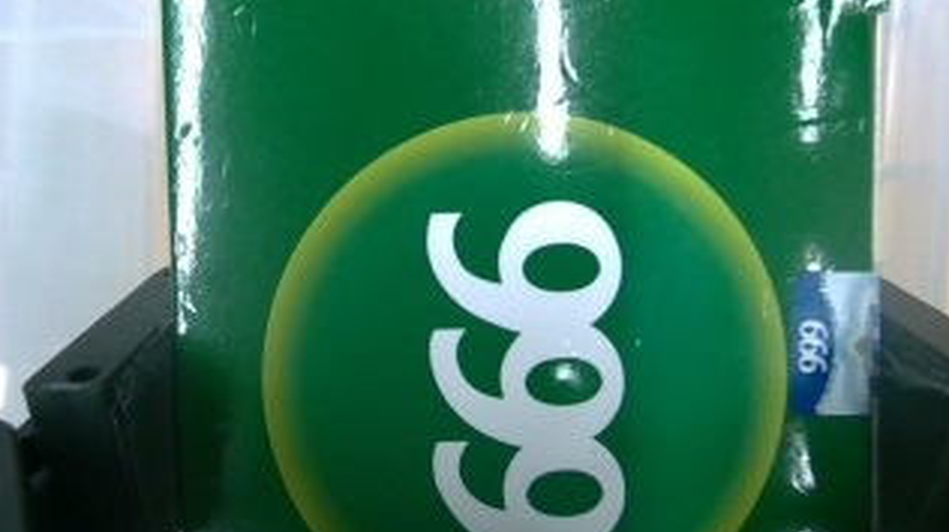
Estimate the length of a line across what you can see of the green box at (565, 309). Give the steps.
Physical size ≈ 8.0 cm
Edges: (180, 312), (873, 308)
Size in pixels = sqrt((873 - 180)^2 + (312 - 308)^2) = 693 px
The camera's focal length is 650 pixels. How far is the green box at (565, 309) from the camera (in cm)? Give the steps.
Distance = focal length * physical size / size in pixels = 650 * 8.0 / 693 = 7.5 cm
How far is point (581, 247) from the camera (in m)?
0.072
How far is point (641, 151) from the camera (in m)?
0.071
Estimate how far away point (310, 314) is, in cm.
7.4
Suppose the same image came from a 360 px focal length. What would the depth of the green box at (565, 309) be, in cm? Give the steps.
Distance = focal length * physical size / size in pixels = 360 * 8.0 / 693 = 4.2 cm
